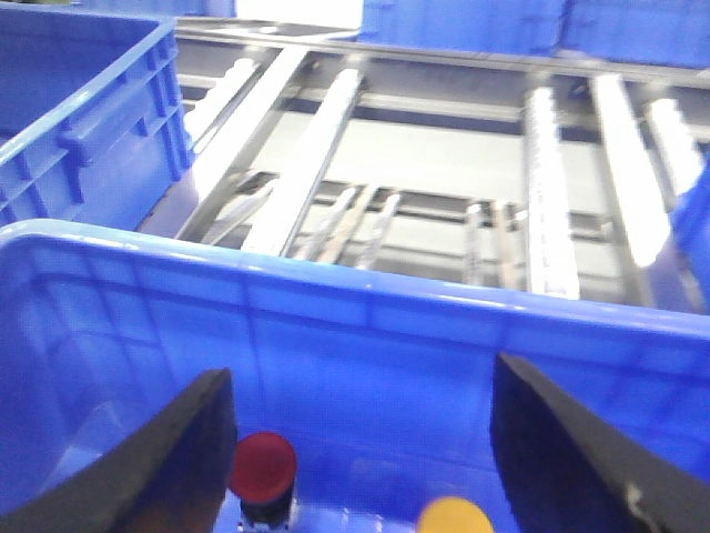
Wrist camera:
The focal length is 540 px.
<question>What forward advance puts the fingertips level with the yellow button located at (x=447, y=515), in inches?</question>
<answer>The yellow button located at (x=447, y=515): 4.6 in.</answer>
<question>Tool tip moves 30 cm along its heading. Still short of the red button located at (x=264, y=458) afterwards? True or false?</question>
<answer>False</answer>
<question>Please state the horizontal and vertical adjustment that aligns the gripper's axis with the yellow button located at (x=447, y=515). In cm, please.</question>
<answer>Go 4.5 cm to the right and 15.0 cm down.</answer>
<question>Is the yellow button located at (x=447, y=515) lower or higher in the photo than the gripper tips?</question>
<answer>In the photo, the yellow button located at (x=447, y=515) appears lower than the gripper tips.</answer>
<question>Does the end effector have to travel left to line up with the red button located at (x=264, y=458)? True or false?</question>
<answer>True</answer>
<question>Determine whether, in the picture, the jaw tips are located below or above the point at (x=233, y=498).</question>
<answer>In the picture, the jaw tips are above the point at (x=233, y=498).</answer>
